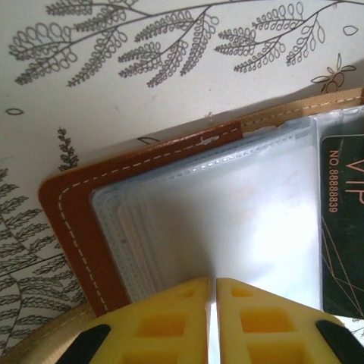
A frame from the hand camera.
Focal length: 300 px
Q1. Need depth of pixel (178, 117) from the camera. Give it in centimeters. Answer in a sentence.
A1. The range from the camera to pixel (178, 117) is 8.3 centimeters.

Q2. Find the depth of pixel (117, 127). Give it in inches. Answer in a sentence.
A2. Along the camera's viewing axis, pixel (117, 127) is 3.1 inches out.

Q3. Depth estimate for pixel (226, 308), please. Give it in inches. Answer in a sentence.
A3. The range from the camera to pixel (226, 308) is 2.7 inches.

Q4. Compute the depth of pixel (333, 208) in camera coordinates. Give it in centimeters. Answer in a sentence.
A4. Pixel (333, 208) has a depth from the camera of 9.9 centimeters.

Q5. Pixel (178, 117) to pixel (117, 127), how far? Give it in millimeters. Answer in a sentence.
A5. distance from pixel (178, 117) to pixel (117, 127) is roughly 17 millimeters

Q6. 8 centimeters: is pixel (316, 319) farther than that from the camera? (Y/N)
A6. N.

